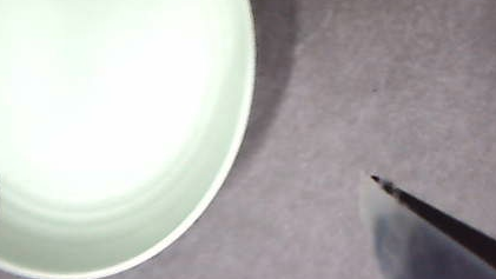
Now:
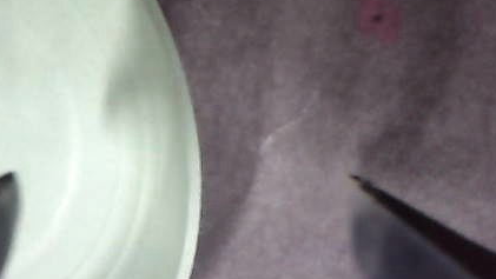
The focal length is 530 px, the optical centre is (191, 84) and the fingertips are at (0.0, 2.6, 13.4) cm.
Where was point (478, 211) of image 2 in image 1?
[444, 84]
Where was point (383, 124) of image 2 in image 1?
[375, 28]
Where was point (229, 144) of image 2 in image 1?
[273, 52]
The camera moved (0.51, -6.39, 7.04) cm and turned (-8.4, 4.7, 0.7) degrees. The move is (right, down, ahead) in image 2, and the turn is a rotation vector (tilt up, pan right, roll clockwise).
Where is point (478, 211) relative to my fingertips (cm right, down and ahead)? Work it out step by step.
Same point in image 1: (444, 84)
Lens distortion: small
With the camera's turn undone = (444, 84) rotated by (8.4, -4.7, -0.7) degrees = (394, 4)
Disparity in y = 4 − 211 = -207 px
Pixels from centre = 4 − 84 = -80 px
Depth = (focal length × move down − pixels from centre × move ahead) ÷ disparity = (530 × (-6.39) − (-80) × 7.04) ÷ (-207) = (-3386.7 − (-563.2)) ÷ (-207) = -2823.5 ÷ (-207) = 13.6 cm
Right of the camera = (x − centre x) × depth ÷ focal length = (478 − 191) × 13.6 ÷ 530 = 7.4 cm
Down from the camera = (y − centre y) × depth ÷ focal length = (211 − 84) × 13.6 ÷ 530 = 3.3 cm
From the fingertips = (right, down, depth) − fingertips = (7.4, 3.3, 13.6) − (0.0, 2.6, 13.4) = (7.4, 0.7, 0.2) cm
Is that point where the fingertips would close? no
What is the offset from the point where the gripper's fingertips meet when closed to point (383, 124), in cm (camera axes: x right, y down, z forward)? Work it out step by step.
Same point in image 1: (375, 28)
Lens distortion: small
With the camera's turn undone = (375, 28) rotated by (8.4, -4.7, -0.7) degrees = (330, -52)
Disparity in y = -52 − 124 = -176 px
Pixels from centre = -52 − 84 = -136 px
Depth = (focal length × move down − pixels from centre × move ahead) ÷ disparity = (530 × (-6.39) − (-136) × 7.04) ÷ (-176) = (-3386.7 − (-957.44)) ÷ (-176) = -2429.26 ÷ (-176) = 13.8 cm
Right of the camera = (x − centre x) × depth ÷ focal length = (383 − 191) × 13.8 ÷ 530 = 5.0 cm
Down from the camera = (y − centre y) × depth ÷ focal length = (124 − 84) × 13.8 ÷ 530 = 1.0 cm
From the fingertips = (right, down, depth) − fingertips = (5.0, 1.0, 13.8) − (0.0, 2.6, 13.4) = (5.0, -1.6, 0.4) cm
Is that point where the fingertips would close? maybe
